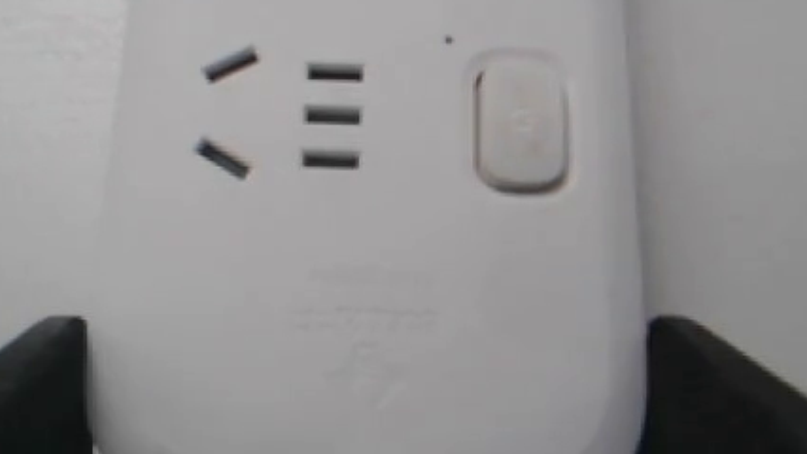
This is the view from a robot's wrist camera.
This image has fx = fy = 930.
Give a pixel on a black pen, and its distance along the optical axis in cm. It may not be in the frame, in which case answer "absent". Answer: absent
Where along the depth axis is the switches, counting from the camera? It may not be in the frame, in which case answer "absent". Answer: 12.2 centimetres or so.
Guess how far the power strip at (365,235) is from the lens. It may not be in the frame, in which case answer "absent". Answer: Its depth is about 11.6 centimetres.
